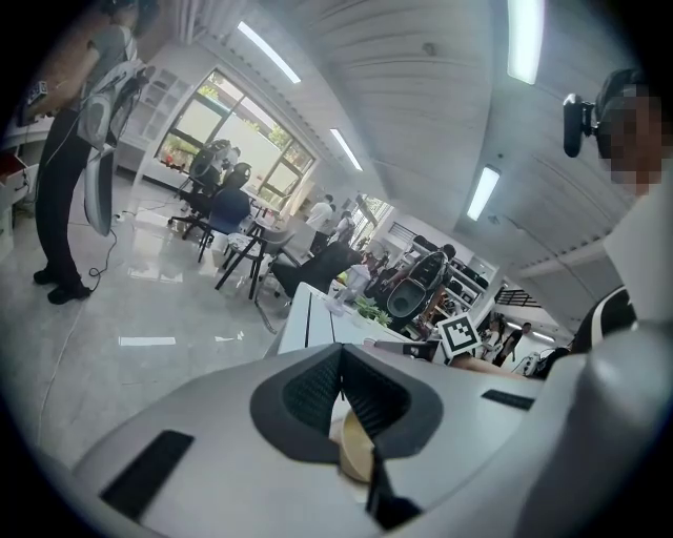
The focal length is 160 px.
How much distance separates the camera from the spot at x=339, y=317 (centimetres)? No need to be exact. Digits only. 52
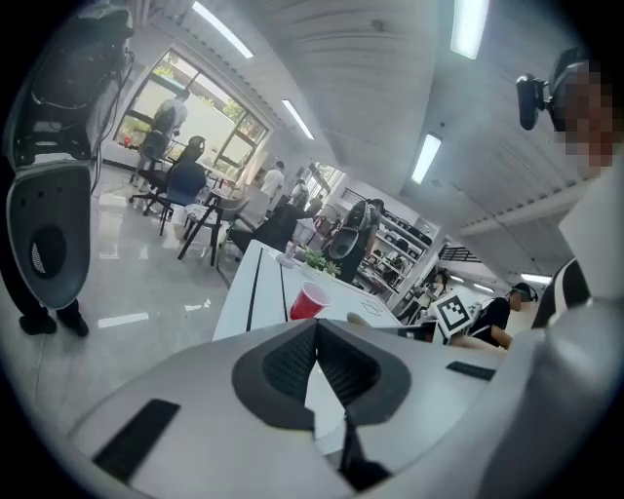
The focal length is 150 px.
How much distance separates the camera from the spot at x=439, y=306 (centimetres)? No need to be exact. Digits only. 21
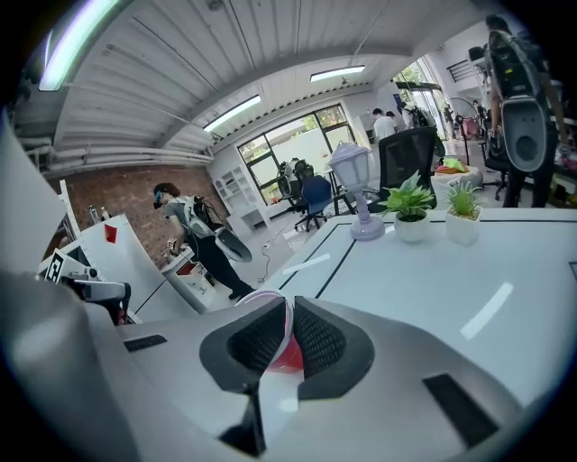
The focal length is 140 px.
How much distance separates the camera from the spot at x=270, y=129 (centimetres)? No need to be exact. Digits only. 343
